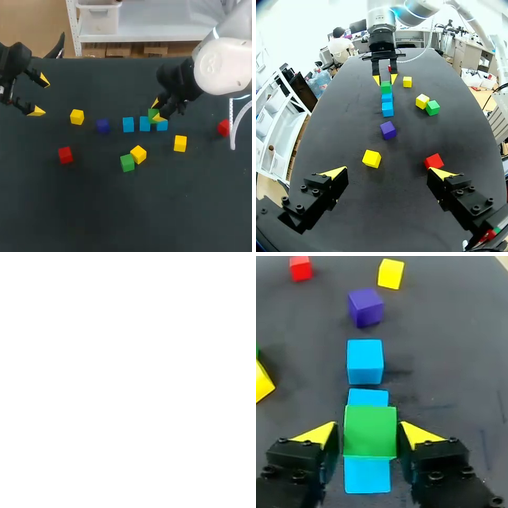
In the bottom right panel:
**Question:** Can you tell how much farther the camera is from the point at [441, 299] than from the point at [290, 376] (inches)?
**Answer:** Approximately 3 inches.

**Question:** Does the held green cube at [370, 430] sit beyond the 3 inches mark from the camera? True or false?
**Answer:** True.

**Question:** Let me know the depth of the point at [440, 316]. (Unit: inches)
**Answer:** Approximately 9 inches.

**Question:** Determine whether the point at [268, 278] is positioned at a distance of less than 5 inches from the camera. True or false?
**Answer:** False.

